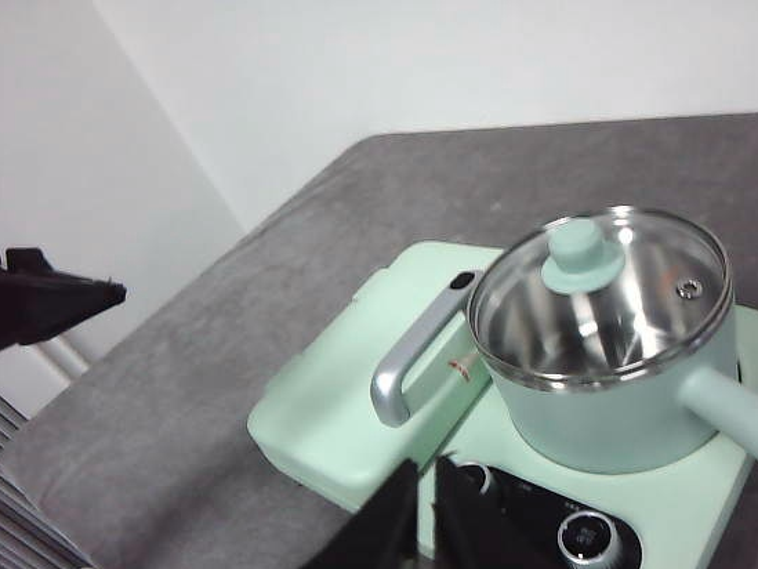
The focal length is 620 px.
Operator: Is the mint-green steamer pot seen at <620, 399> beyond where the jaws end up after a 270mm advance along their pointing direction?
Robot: no
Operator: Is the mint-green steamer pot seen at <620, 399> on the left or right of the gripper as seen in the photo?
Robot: The answer is right.
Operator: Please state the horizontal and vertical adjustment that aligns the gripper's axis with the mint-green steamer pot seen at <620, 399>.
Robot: It's 107mm to the right and 87mm down in the gripper's frame.
